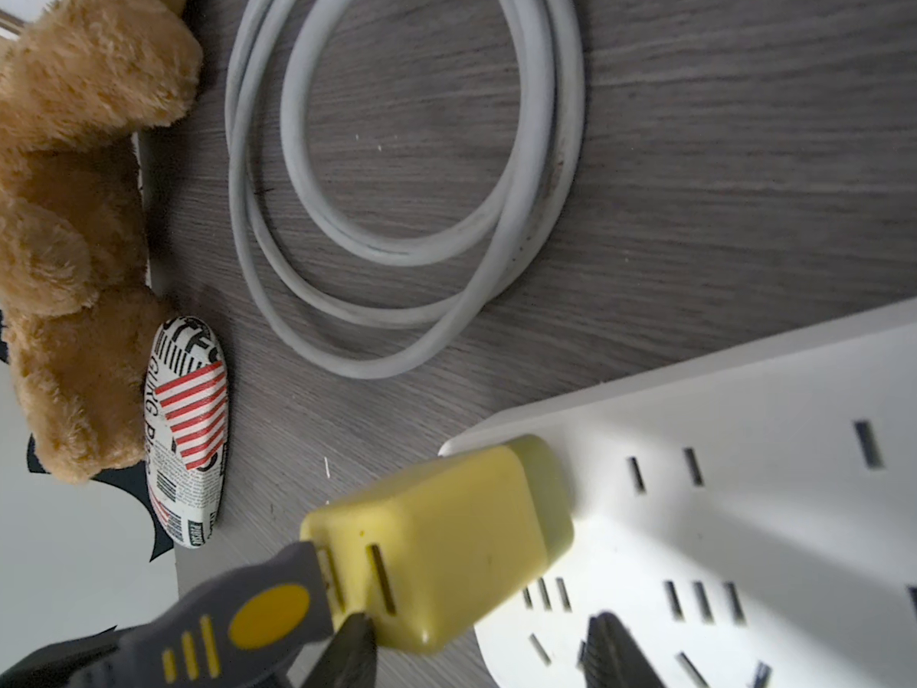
Work out how far the gripper fingertips are from the white power strip at (x=913, y=515). Measure in centimetres. Answer in JSON. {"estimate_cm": 7.1}
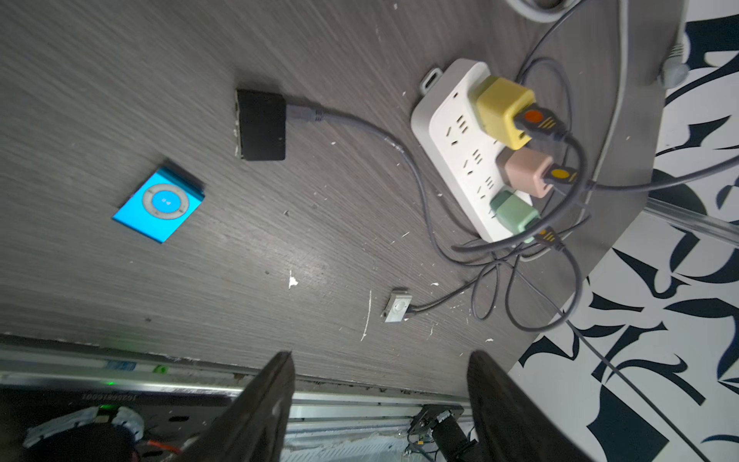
Work out how far the gripper fingertips are from the white power strip at (x=463, y=151). Measure in centimetres. Answer in JSON. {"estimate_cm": 20.1}
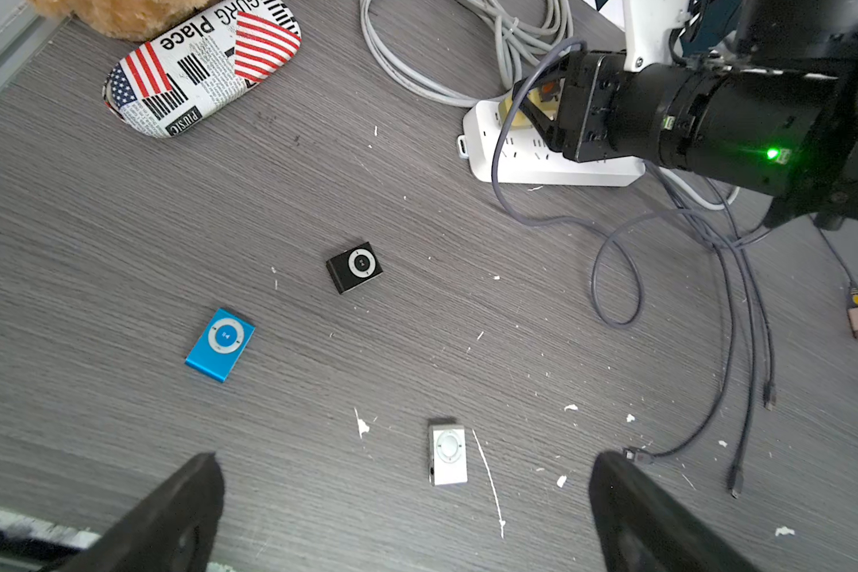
Work out how far the gripper fingertips are from the flag-print case at (x=187, y=72). Measure in centimetres. Answer in JSON. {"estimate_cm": 30.1}
